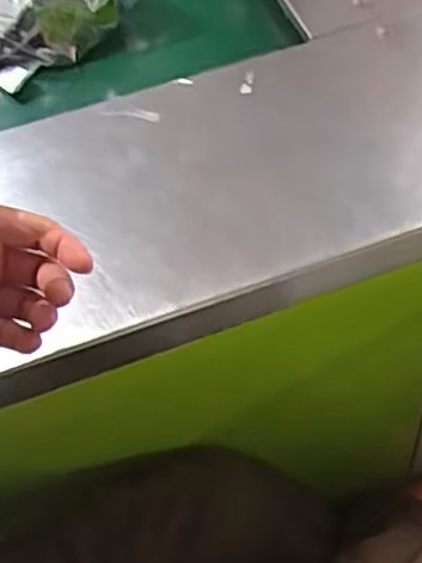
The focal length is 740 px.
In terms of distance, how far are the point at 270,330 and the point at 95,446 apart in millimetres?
193

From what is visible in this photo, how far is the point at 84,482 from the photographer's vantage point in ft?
2.18

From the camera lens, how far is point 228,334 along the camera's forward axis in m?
0.65

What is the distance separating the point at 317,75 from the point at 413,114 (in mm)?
96

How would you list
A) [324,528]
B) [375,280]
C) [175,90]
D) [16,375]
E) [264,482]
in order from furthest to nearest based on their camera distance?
[324,528], [264,482], [175,90], [375,280], [16,375]

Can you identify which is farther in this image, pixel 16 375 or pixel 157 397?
pixel 157 397

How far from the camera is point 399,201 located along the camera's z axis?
56.1 centimetres

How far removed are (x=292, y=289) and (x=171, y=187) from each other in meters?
0.13

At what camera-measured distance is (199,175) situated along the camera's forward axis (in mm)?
594

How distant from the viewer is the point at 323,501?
0.87 metres

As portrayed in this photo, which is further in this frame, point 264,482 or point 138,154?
point 264,482

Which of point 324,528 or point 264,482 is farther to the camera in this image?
point 324,528

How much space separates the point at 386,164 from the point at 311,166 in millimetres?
61

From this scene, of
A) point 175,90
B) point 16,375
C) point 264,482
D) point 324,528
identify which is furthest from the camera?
point 324,528

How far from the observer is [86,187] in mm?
621

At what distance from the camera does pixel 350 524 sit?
3.143 feet

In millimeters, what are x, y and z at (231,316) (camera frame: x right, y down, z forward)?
(16, 26, 547)

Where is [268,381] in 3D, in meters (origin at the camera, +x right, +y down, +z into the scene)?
(0.055, 0.095, 0.692)

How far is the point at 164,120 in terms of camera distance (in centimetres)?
64.9

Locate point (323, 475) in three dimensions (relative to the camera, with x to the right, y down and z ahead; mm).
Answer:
(134, 232, 859)

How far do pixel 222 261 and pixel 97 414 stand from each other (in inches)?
8.42

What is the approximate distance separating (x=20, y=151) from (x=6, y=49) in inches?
5.91

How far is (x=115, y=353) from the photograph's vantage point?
1.795ft
